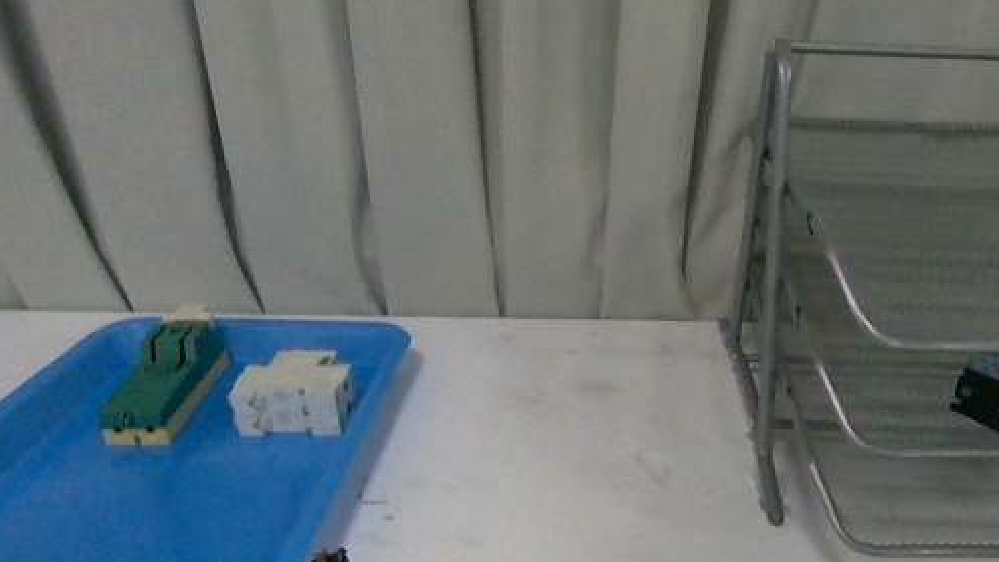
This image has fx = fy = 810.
<question>In the image, going from the blue plastic tray located at (71, 530) to the green-topped block located at (162, 381), is the direction up or down?
A. down
B. up</question>
<answer>B.</answer>
<question>Should the white block located at (296, 397) go left or right if it is to be horizontally centred in this photo?
A. right
B. left</question>
<answer>A.</answer>
<question>In the wrist camera image, which vertical direction is the rack located at (769, 279) from the green-topped block located at (162, 381)? Pick down or up.
A. up
B. down</question>
<answer>A.</answer>
<question>If the rack located at (769, 279) had to go to where the white block located at (296, 397) is, what would the move be in the camera's left/right, up/down and forward/back directions?
A. 32.0 centimetres to the right; 7.5 centimetres up; 5.5 centimetres forward
B. 32.0 centimetres to the left; 7.5 centimetres up; 5.5 centimetres forward
C. 32.0 centimetres to the right; 7.5 centimetres down; 5.5 centimetres forward
D. 32.0 centimetres to the left; 7.5 centimetres down; 5.5 centimetres forward</question>
<answer>D.</answer>
<question>So the gripper opens to 20 centimetres. Is the white block located at (296, 397) narrow enough for it?
A. Yes
B. No</question>
<answer>A.</answer>
